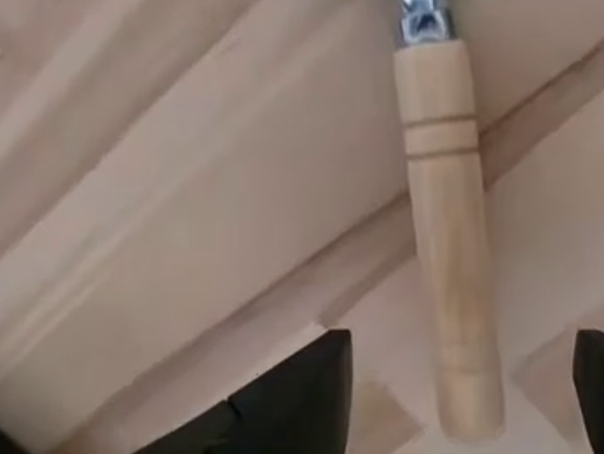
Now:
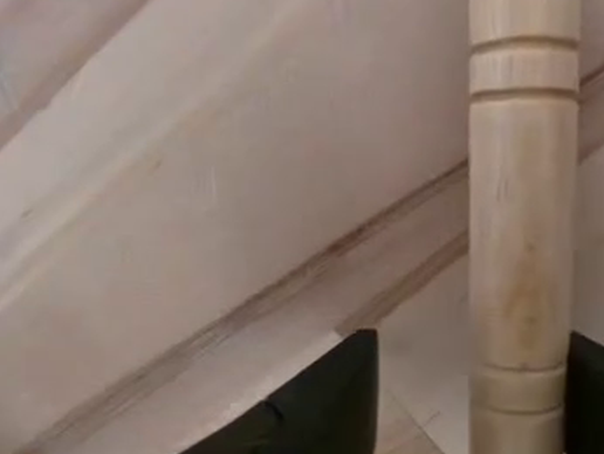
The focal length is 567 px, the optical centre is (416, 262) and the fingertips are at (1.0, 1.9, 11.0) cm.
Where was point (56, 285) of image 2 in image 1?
[109, 294]
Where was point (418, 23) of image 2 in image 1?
[365, 99]
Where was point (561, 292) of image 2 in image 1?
[482, 288]
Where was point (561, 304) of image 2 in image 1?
[483, 296]
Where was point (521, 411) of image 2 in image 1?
[466, 370]
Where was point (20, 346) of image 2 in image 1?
[82, 341]
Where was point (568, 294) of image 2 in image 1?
[488, 288]
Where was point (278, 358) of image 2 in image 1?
[275, 343]
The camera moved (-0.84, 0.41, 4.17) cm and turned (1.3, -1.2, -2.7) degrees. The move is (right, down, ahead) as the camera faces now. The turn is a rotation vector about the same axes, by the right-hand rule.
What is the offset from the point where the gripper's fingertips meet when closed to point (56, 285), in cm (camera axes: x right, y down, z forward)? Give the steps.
Match in image 1: (109, 294)
Lens distortion: small
Corrected for the turn = (109, 294) rotated by (-1.3, 1.2, 2.7) degrees = (122, 292)
Parallax in x = 122 - 56 = 66 px
Pixels from centre = 122 - 416 = -294 px
Depth = (focal length × move right - pixels from centre × move ahead) / parallax = (567 × (-0.84) - (-294) × 4.17) / 66 = (-476.28 - (-1225.98)) / 66 = 749.7 / 66 = 11.4 cm
Right of the camera = (x - centre x) × depth / focal length = (56 - 416) × 11.4 / 567 = -7.2 cm
Down from the camera = (y - centre y) × depth / focal length = (285 - 262) × 11.4 / 567 = 0.5 cm
Offset = (right, down, depth) - fingertips = (-7.2, 0.5, 11.4) - (1.0, 1.9, 11.0) = (-8.2, -1.4, 0.4) cm
If I closed now, would that point be between the fingertips? no
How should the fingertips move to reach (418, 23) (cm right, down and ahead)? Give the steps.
Match in image 1: (365, 99)
Lens distortion: small
Corrected for the turn = (365, 99) rotated by (-1.3, 1.2, 2.7) degrees = (385, 111)
Parallax in y = 111 - 23 = 88 px
Pixels from centre = 111 - 262 = -151 px
Depth = (focal length × move down - pixels from centre × move ahead) / parallax = (567 × 0.41 - (-151) × 4.17) / 88 = (232.47 - (-629.67)) / 88 = 862.14 / 88 = 9.8 cm
Right of the camera = (x - centre x) × depth / focal length = (418 - 416) × 9.8 / 567 = 0.0 cm
Down from the camera = (y - centre y) × depth / focal length = (23 - 262) × 9.8 / 567 = -4.1 cm
Offset = (right, down, depth) - fingertips = (0.0, -4.1, 9.8) - (1.0, 1.9, 11.0) = (-1.0, -6.0, -1.2) cm
If I closed now, would that point be between the fingertips? no
